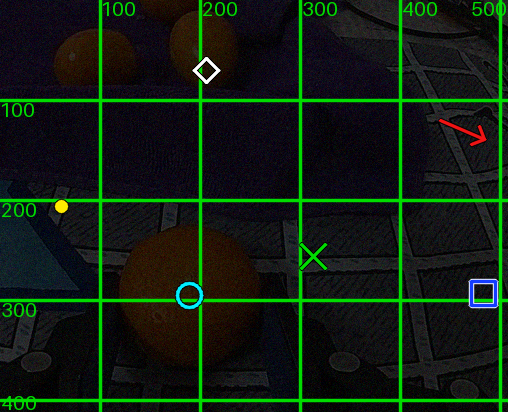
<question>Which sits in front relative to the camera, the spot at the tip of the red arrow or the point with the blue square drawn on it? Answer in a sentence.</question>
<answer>Of the point with the blue square drawn on it and the spot at the tip of the red arrow, the one nearer the lens is the point with the blue square drawn on it.</answer>
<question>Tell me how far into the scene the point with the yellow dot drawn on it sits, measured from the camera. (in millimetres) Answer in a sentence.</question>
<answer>The z-distance from the camera to the point with the yellow dot drawn on it is 139 mm.</answer>
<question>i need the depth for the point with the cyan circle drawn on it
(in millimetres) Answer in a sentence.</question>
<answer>The point with the cyan circle drawn on it is at a depth of 98 mm.</answer>
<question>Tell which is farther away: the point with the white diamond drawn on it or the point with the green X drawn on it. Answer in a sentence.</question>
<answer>Between the point with the white diamond drawn on it and the point with the green X drawn on it, the greater distance from the camera belongs to the point with the white diamond drawn on it.</answer>
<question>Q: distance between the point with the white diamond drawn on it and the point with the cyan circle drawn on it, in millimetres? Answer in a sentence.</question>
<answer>The straight-line distance between the point with the white diamond drawn on it and the point with the cyan circle drawn on it is 102 mm.</answer>
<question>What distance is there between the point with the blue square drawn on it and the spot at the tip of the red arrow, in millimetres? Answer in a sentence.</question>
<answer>The spot at the tip of the red arrow lies at a distance from the point with the blue square drawn on it of about 82 mm.</answer>
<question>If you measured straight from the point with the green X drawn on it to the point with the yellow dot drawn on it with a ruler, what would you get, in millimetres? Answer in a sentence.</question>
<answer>The point with the green X drawn on it and the point with the yellow dot drawn on it are 91 mm apart.</answer>
